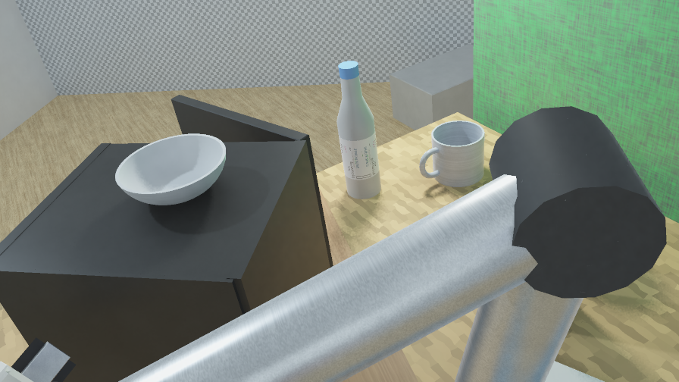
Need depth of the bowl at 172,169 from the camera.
Around 55.7 cm.

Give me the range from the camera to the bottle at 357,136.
Around 90.2 cm.

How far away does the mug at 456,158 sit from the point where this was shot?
Around 93.2 cm.

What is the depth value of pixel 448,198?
Around 94.1 cm.

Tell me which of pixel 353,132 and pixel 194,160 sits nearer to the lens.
Pixel 194,160.

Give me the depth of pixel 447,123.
Around 98.7 cm.

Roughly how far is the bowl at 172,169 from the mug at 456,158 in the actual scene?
Around 51.7 cm.

